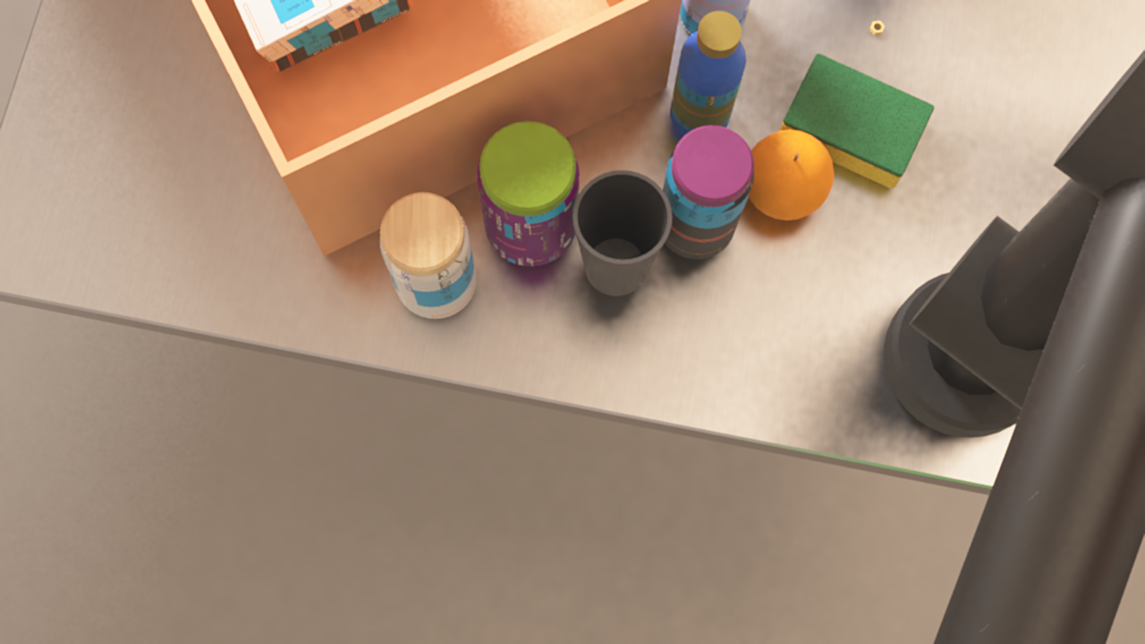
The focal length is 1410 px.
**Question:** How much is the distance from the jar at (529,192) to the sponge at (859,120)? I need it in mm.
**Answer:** 283 mm.

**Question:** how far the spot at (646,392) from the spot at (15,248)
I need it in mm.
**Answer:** 494 mm.

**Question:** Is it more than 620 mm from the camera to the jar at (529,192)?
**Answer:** Yes.

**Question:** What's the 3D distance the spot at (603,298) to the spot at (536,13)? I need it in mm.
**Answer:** 242 mm.

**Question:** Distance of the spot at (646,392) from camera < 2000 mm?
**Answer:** Yes.

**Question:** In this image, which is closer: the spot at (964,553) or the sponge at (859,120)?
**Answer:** The sponge at (859,120).

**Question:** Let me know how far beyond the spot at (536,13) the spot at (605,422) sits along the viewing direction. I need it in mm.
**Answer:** 746 mm.

